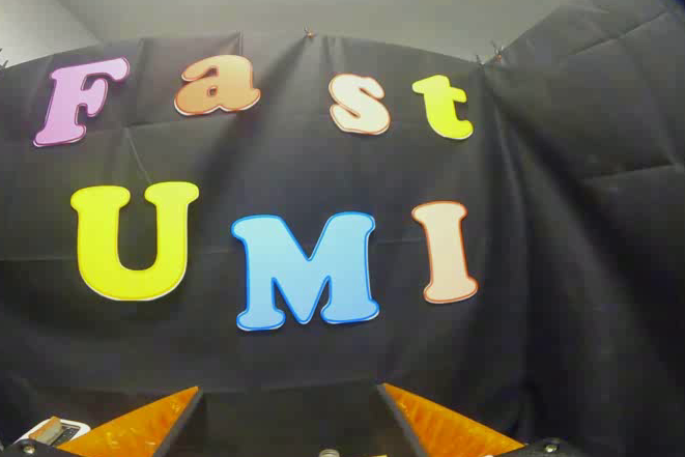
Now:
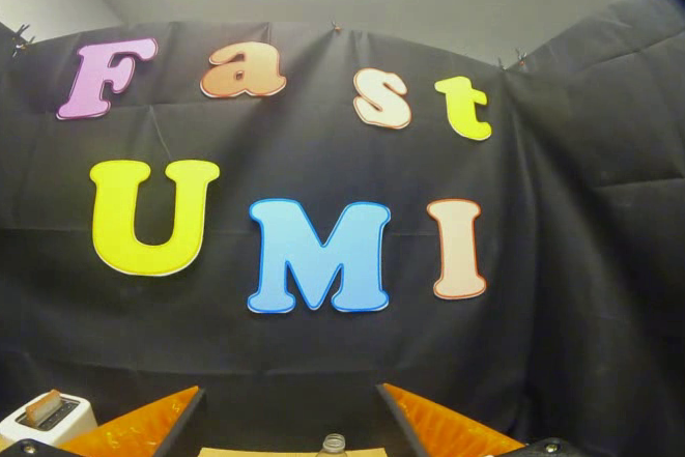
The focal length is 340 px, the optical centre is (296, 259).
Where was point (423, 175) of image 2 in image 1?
[405, 180]
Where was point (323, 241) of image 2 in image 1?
[309, 255]
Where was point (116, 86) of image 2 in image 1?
[90, 109]
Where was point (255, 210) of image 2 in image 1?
[237, 229]
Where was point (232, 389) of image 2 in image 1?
[229, 406]
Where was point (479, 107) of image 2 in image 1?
[458, 105]
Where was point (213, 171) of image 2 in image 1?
[193, 191]
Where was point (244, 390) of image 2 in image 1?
[241, 406]
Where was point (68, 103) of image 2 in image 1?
[44, 129]
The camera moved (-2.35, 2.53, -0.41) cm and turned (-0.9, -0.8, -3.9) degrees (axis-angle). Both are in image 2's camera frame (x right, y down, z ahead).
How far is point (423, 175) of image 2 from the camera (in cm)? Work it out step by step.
Same point in image 1: (405, 180)
Lens distortion: too large to triangulate
Estimated depth ≈ 83.1 cm
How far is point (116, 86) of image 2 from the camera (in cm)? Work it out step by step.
Same point in image 1: (90, 109)
Lens distortion: too large to triangulate
Estimated depth ≈ 73.1 cm
